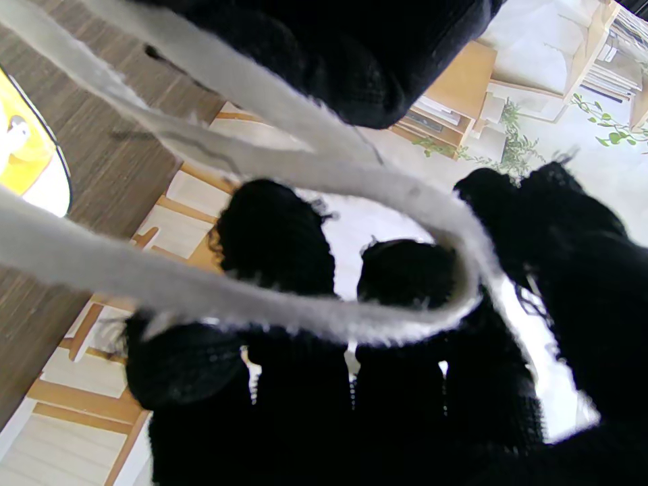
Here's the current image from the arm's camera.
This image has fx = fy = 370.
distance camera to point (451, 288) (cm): 8.5
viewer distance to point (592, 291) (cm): 5.8
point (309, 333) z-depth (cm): 8.5
